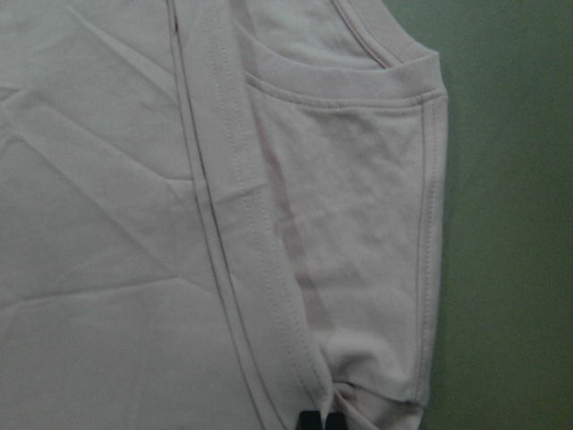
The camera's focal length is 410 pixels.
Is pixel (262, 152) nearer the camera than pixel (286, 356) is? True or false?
false
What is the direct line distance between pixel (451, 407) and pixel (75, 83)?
Roughly 202 mm.
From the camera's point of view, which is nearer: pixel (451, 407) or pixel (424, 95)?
Pixel (451, 407), I think.
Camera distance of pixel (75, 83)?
The depth is 180 mm.
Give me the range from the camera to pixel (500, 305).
167 mm from the camera.
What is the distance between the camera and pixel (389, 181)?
It's about 178 mm away.
